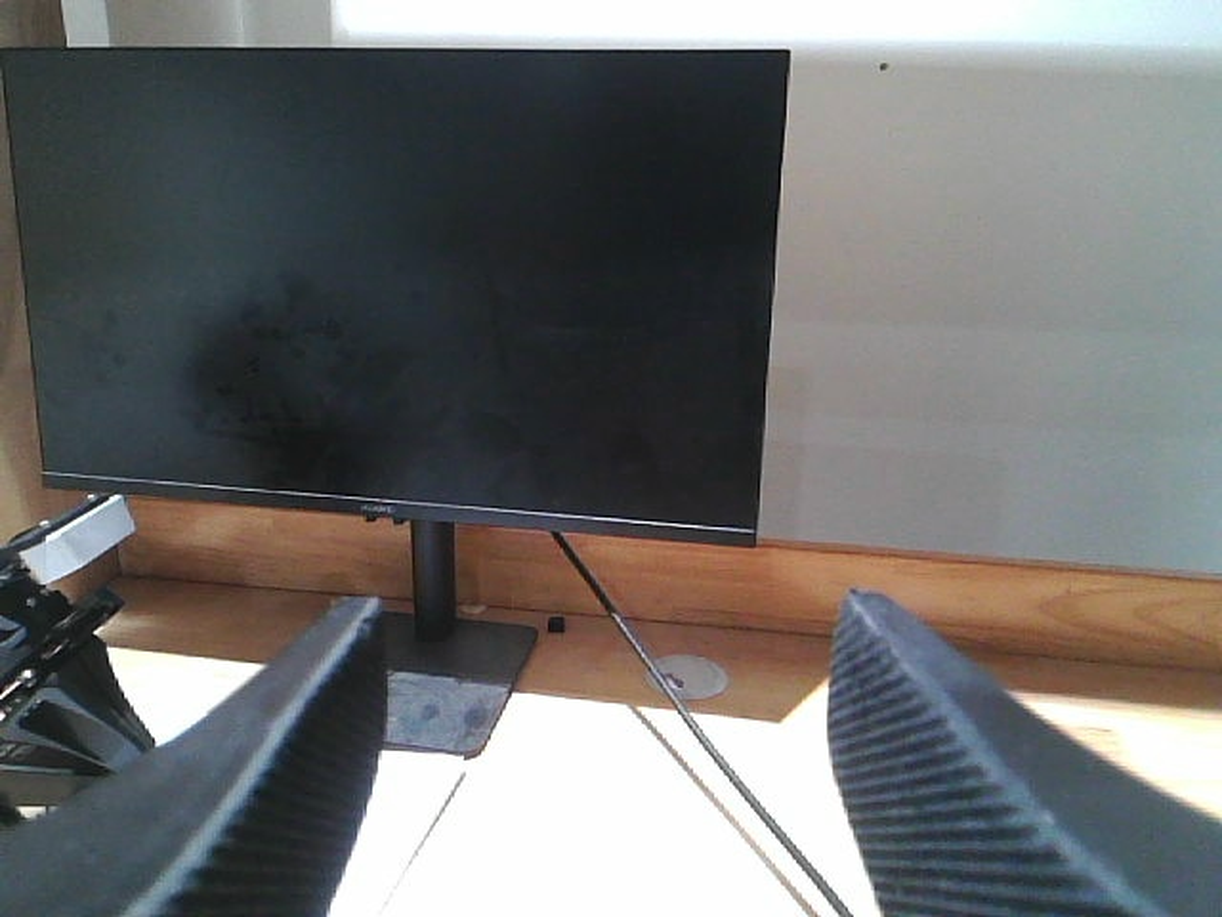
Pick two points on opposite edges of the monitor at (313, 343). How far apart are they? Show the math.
Real size ≈ 54.0 cm
Edges: (30, 342), (769, 345)
Size in pixels = √((769 − 30)² + (345 − 342)²) = 739 px
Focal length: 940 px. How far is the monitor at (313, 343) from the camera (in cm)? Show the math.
Depth = focal length × real size / size in pixels = 940 × 54.0 / 739 = 68.7 cm
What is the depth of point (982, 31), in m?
1.235
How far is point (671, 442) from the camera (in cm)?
65.2
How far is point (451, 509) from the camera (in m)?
0.684
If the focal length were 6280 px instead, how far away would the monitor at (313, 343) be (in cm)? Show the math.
Depth = focal length × real size / size in pixels = 6280 × 54.0 / 739 = 458.9 cm
